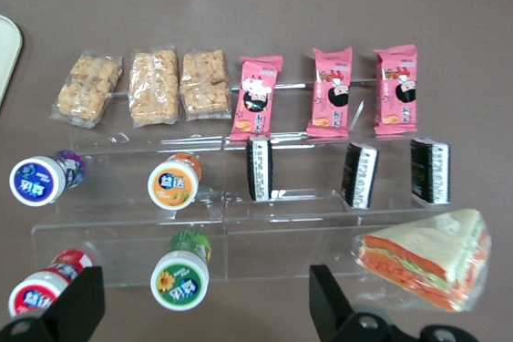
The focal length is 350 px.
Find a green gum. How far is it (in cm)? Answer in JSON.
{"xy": [179, 274], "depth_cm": 33.5}
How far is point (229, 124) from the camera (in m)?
0.54
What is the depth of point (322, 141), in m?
0.47
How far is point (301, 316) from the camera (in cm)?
58.3
